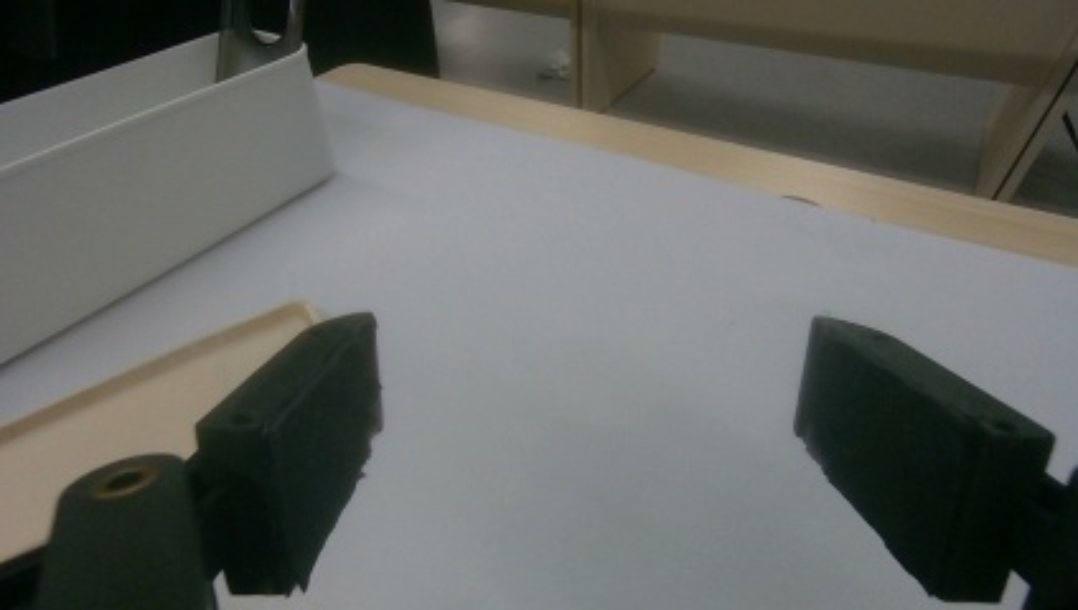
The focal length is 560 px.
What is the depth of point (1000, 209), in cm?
38.5
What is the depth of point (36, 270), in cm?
29.0
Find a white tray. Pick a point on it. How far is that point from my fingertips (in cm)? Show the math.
Where the fingertips would meet: pixel (581, 338), depth ~ 11.2 cm
White tray: pixel (156, 156), depth ~ 31.5 cm
Forward = object depth - fingertip depth = 31.5 - 11.2 = 20.3 cm
Right of the fingertips ~ -22.8 cm
Down from the fingertips ~ -9.2 cm
Straight-line distance = sqrt(forward**2 + right**2 + down**2) = sqrt(20.3**2 + (-22.8)**2 + (-9.2)**2) = 31.9 cm
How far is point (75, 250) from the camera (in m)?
0.300
